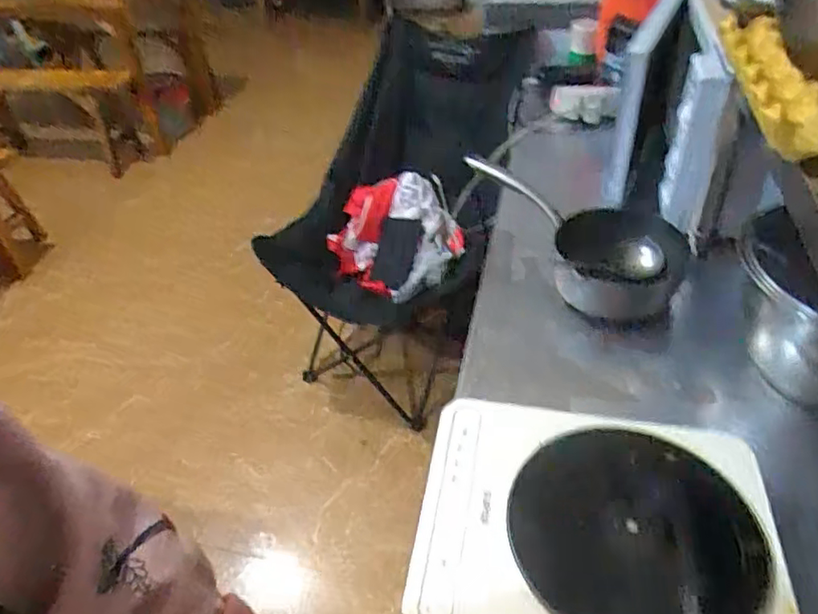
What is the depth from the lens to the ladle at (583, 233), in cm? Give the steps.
Edges: (467, 165), (687, 239)
True span across the view ~ 35.2 cm
Span in pixels = sqrt((687 - 467)**2 + (239 - 165)**2) = 232 px
Focal length ~ 600 px
Distance = focal length * true span / span in pixels = 600 * 35.2 / 232 = 91.0 cm
